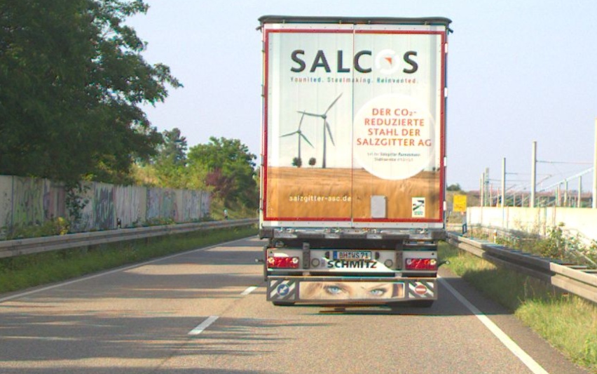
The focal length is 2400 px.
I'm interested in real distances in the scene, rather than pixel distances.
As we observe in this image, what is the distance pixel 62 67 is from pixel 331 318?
119ft

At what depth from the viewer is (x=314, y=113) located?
31904 millimetres

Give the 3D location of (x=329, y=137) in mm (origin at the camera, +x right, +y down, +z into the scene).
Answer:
(415, -656, 31911)

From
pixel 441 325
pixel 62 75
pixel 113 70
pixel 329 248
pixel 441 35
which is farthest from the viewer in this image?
pixel 113 70

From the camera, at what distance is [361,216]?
104 ft

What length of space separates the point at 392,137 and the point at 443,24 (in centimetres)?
165

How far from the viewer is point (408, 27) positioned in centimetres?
3188

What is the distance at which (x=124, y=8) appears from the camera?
7241 centimetres

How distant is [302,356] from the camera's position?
23940 mm

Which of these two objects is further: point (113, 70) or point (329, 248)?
point (113, 70)

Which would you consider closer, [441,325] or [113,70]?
[441,325]

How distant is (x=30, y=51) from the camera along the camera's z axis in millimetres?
63478

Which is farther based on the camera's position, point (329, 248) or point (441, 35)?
point (329, 248)

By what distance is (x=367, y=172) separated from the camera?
31.8 metres

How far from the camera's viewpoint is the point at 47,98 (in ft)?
202

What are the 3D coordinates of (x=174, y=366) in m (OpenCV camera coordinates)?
(-1.16, 1.66, 22.47)

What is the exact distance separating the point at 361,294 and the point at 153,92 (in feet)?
137

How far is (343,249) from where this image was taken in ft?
126

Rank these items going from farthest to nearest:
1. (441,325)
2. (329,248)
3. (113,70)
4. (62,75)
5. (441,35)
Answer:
1. (113,70)
2. (62,75)
3. (329,248)
4. (441,35)
5. (441,325)

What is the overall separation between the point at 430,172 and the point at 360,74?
63.1 inches

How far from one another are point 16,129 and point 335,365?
39436 millimetres

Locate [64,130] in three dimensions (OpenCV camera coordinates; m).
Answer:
(-6.09, -1.46, 62.68)

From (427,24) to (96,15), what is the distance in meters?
31.8
